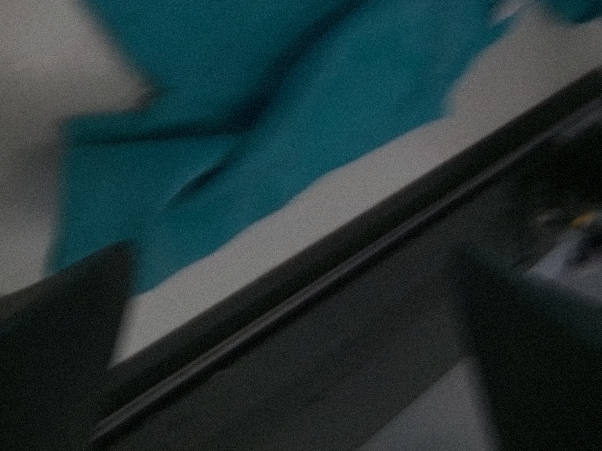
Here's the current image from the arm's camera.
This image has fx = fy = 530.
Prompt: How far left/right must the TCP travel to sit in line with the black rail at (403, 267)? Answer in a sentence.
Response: Taken left-right from the claw, the black rail at (403, 267) is located 0.073 m right.

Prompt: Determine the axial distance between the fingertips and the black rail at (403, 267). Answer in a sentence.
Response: The forward distance from the fingertips along the gripper's pointing direction to the black rail at (403, 267) is 0.108 m.

